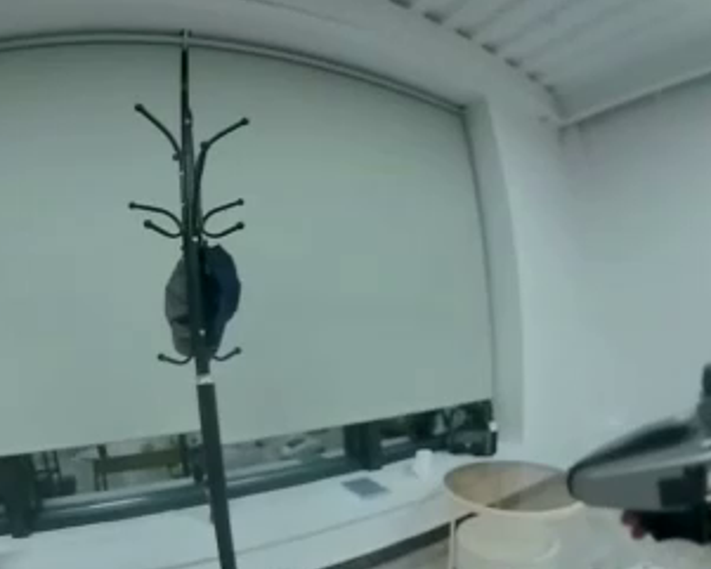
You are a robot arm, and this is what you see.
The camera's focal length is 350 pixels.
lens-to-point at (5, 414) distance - 84.1 cm
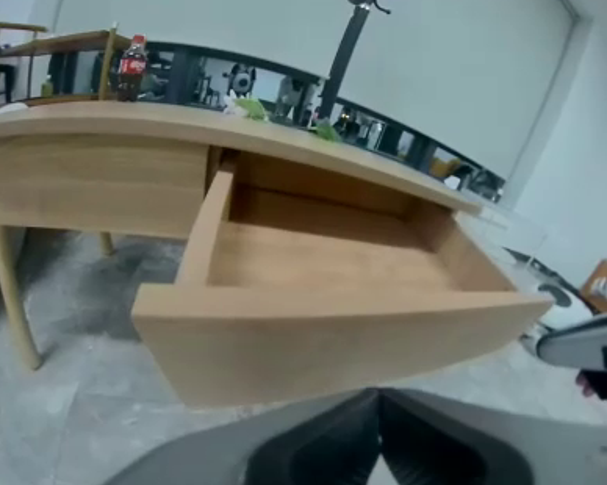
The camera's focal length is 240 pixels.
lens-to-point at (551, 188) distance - 142.3 cm
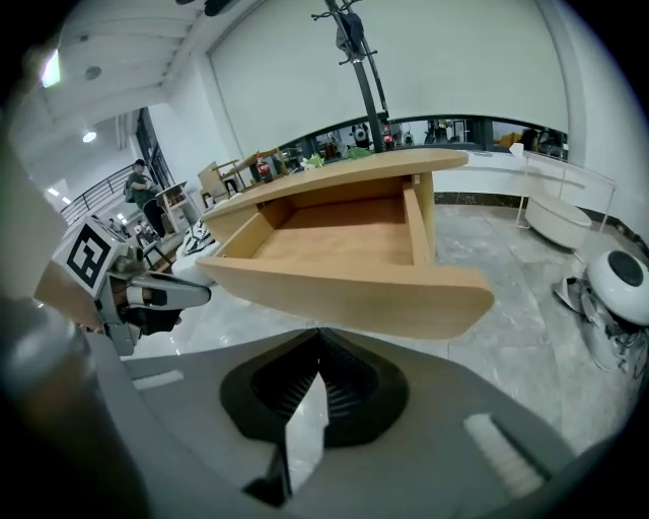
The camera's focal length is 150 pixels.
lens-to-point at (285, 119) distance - 122.7 cm
